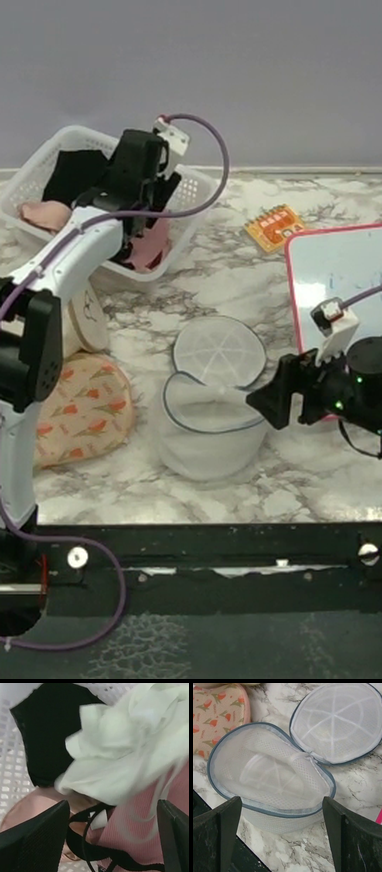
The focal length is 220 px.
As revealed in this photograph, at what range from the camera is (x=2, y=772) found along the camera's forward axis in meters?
0.32

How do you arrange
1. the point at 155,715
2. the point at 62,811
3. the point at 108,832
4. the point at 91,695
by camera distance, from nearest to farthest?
the point at 62,811
the point at 155,715
the point at 108,832
the point at 91,695

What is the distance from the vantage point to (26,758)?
33.0cm

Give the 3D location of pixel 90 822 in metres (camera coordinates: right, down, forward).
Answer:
(-0.003, 0.042, 0.212)

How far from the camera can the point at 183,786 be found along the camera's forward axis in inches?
7.79

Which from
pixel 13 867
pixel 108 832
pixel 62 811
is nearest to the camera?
pixel 13 867

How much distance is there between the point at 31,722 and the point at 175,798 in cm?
20.6

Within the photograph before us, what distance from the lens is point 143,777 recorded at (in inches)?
7.55

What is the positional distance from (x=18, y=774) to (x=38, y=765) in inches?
1.50

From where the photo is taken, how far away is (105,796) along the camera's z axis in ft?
0.67

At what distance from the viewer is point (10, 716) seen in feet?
1.03

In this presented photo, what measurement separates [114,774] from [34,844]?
117mm

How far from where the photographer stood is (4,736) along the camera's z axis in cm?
31.5

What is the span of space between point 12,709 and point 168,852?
275 millimetres

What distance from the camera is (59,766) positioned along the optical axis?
0.30 m

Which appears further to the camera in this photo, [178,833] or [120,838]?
[120,838]

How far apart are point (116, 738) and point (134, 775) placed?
3.8cm

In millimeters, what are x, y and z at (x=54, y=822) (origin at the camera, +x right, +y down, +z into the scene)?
(-20, 23, 119)

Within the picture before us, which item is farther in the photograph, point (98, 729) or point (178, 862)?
point (98, 729)

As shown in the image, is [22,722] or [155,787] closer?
[155,787]

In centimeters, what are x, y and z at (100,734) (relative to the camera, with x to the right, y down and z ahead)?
(0.6, -4.0, 21.1)

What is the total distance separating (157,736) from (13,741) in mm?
215

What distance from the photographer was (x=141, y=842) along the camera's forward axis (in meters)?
0.20
